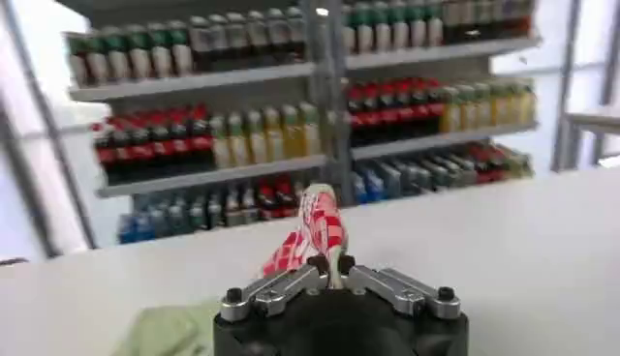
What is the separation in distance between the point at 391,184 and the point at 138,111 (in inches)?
45.74

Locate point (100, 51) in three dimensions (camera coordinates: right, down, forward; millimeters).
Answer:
(-740, -459, 1113)

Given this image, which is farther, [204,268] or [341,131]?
[341,131]

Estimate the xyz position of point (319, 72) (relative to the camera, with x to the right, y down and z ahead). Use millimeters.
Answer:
(31, -413, 1198)

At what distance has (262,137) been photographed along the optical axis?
4.124 ft

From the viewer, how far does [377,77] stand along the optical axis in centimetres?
155.3

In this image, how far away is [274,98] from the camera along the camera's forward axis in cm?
149.8

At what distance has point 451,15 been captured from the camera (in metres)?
1.29

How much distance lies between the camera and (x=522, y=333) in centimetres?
29.7

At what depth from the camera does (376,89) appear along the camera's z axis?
1324 mm

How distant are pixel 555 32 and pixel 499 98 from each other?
3.749 ft

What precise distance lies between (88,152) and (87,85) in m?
0.57

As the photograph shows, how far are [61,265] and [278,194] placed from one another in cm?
87.3

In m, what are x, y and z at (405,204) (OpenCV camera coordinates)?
(0.178, 0.042, 0.602)

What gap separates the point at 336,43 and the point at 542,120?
1.81 metres

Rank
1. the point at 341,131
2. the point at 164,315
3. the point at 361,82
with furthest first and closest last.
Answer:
the point at 361,82 > the point at 341,131 > the point at 164,315

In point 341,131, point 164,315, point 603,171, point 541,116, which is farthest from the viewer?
point 541,116

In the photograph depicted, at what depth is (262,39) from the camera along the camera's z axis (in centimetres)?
119.6

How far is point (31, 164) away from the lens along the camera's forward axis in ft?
5.54

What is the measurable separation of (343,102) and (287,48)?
0.32m

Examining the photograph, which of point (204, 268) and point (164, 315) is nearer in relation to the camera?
point (164, 315)

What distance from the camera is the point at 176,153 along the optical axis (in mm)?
1217
